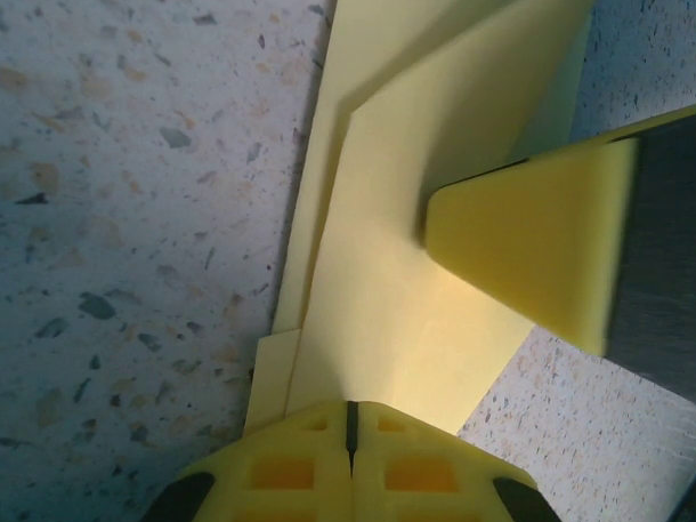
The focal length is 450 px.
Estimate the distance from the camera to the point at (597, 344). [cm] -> About 7.2cm.
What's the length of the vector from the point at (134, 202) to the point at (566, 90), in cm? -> About 12.5cm.
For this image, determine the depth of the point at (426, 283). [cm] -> About 10.4cm.
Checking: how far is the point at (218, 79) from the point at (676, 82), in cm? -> About 20.8cm.
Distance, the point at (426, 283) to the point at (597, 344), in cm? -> About 4.0cm.
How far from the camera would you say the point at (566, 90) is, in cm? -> About 13.2cm.
